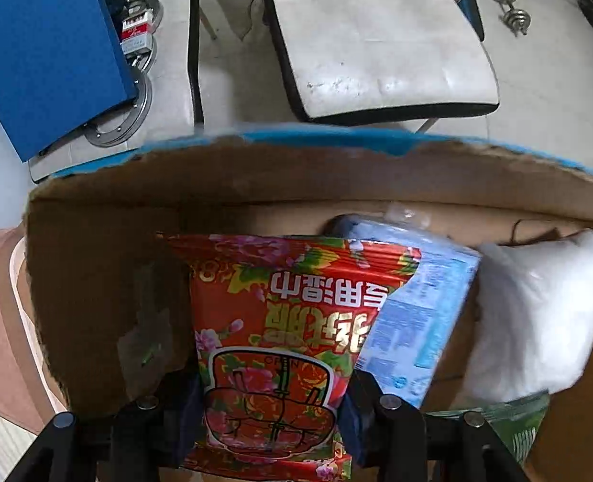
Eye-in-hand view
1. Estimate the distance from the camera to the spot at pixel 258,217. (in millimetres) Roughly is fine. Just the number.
144
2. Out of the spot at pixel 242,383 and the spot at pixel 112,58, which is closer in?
spot at pixel 242,383
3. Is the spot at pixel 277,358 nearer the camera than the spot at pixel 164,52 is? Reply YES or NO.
YES
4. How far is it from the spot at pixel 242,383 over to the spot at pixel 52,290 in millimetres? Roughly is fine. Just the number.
63
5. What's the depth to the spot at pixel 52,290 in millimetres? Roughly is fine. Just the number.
58
